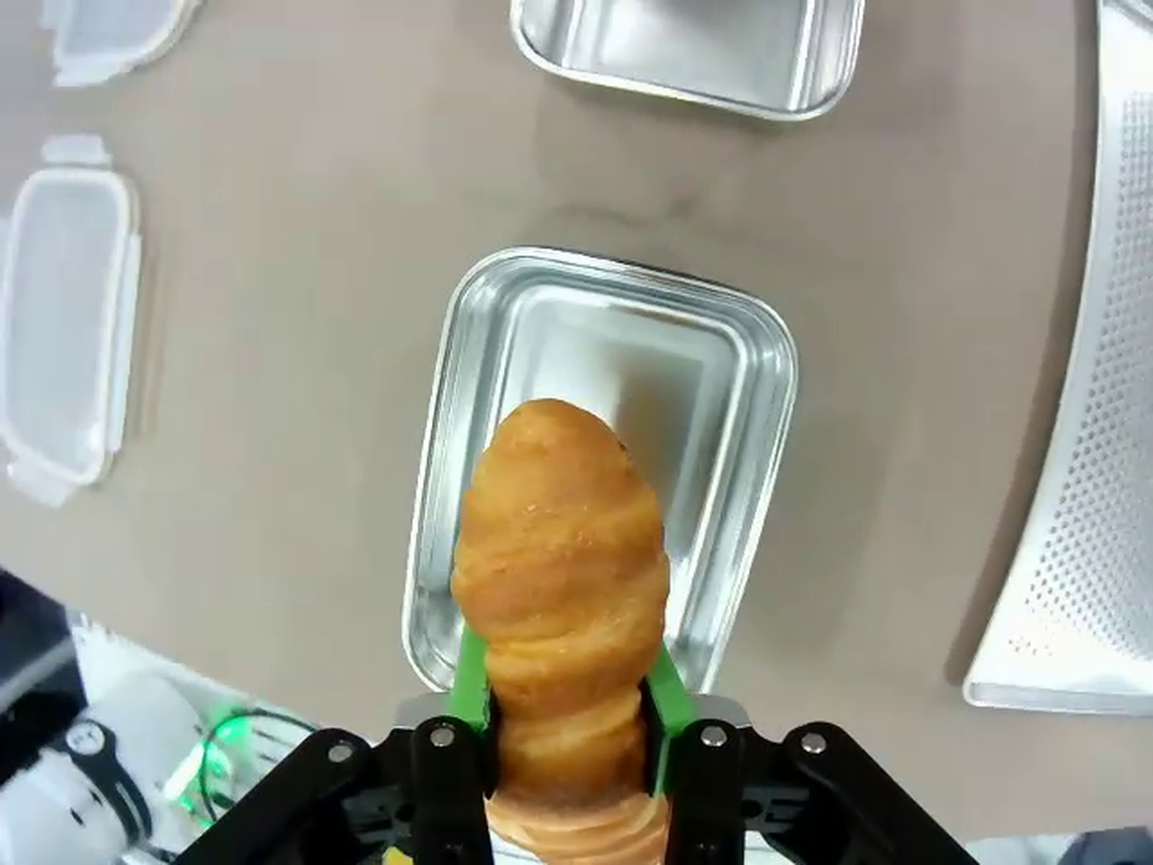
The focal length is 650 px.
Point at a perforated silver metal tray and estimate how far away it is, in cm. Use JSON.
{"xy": [1067, 647], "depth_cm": 28.0}
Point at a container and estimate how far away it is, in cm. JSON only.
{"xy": [762, 58], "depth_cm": 23.5}
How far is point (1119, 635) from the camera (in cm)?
27.4
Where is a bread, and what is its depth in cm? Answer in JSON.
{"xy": [562, 563], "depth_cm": 10.7}
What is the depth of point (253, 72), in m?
0.262
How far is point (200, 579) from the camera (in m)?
0.337
